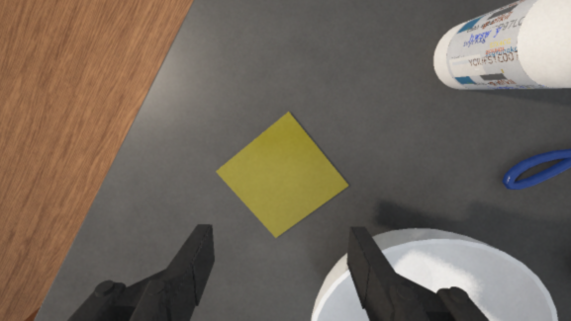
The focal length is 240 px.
<question>Before grasping the bowl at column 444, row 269, what lateral and vertical alignment move is needed?
A. left by 0.14 m, up by 0.09 m
B. left by 0.14 m, down by 0.09 m
C. right by 0.14 m, up by 0.09 m
D. right by 0.14 m, down by 0.09 m</question>
<answer>D. right by 0.14 m, down by 0.09 m</answer>
<question>From the wrist cam's point of view, where is the bottle relative to the gripper's aim, horizontally and vertically?
A. left by 0.11 m, up by 0.09 m
B. right by 0.11 m, up by 0.09 m
C. right by 0.11 m, down by 0.09 m
D. left by 0.11 m, down by 0.09 m</question>
<answer>B. right by 0.11 m, up by 0.09 m</answer>
<question>Horizontal alignment with the surface at column 233, row 215 requires moving which way, left or right?
A. right
B. left</question>
<answer>B. left</answer>
<question>Which one is closer to the fingertips here, the surface at column 490, row 128 or the tile at column 282, row 176?
A. the tile at column 282, row 176
B. the surface at column 490, row 128</question>
<answer>A. the tile at column 282, row 176</answer>
